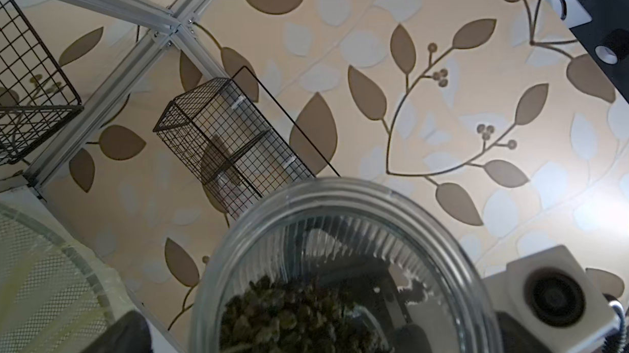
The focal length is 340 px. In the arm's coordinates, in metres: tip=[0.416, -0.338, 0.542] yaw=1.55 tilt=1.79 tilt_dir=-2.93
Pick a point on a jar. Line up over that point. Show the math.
Jar: at (335, 231)
Going straight down, the gripper lands at: (318, 329)
Error right in the image ≈ -0.015 m (measured in the arm's xy plane; from this camera angle, the point appears right of the landing spot)
Error up in the image ≈ 0.005 m
Image right, in the arm's axes = (cos(yaw), sin(yaw)) = (cos(1.55), sin(1.55)) = (0.021, 1.000)
Image up, in the arm's axes = (-sin(yaw), cos(yaw)) = (-1.000, 0.021)
Move = error right * image right + error up * image up = -0.015 * (0.021, 1.000) + 0.005 * (-1.000, 0.021) = (-0.005, -0.015) m
Target = tip + move = (0.416, -0.338) + (-0.005, -0.015) = (0.411, -0.353) m
Distance to move = sqrt((-0.005)^2 + (-0.015)^2) = 0.016 m
Lined up before the move (within 0.02 m)? 0.016 < 0.02, so yes
